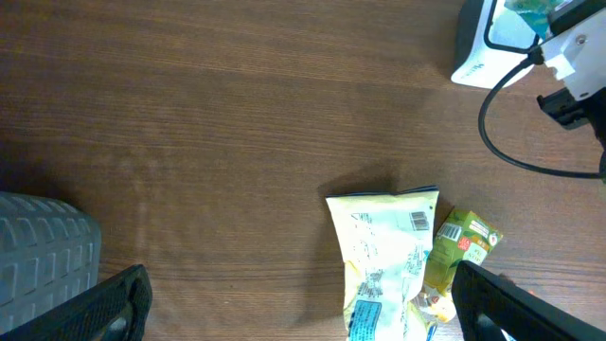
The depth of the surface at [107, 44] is 39.2 centimetres.
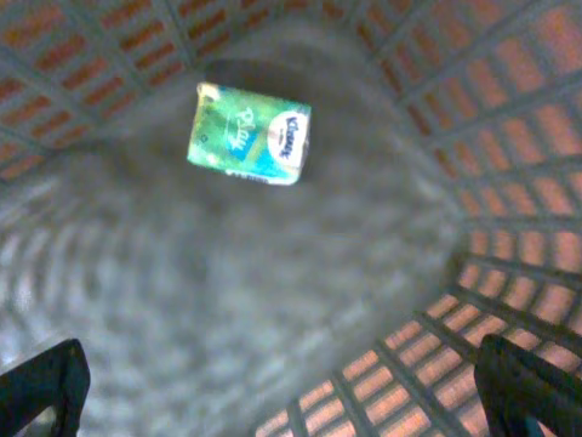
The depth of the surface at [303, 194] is 29.0 centimetres.
